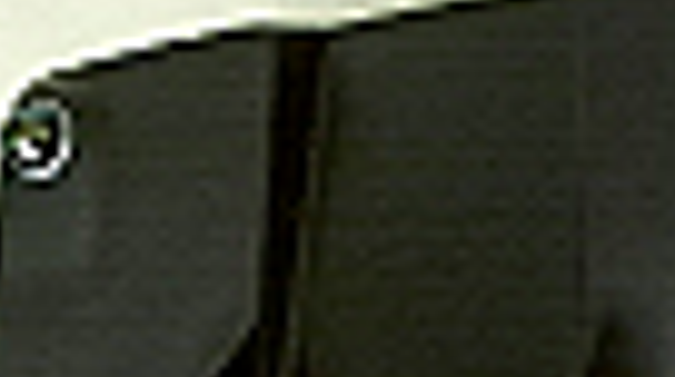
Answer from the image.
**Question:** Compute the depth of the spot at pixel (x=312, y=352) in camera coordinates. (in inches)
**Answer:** Estimated at 20.4 in.

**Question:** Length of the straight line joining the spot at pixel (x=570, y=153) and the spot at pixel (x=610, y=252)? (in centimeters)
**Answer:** It's about 7.9 cm.

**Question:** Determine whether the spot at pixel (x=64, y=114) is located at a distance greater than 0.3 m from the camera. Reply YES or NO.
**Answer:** YES

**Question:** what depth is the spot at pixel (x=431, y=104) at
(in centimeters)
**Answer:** I'd say 53.6 cm.

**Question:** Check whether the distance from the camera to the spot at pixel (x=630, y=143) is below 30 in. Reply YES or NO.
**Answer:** YES

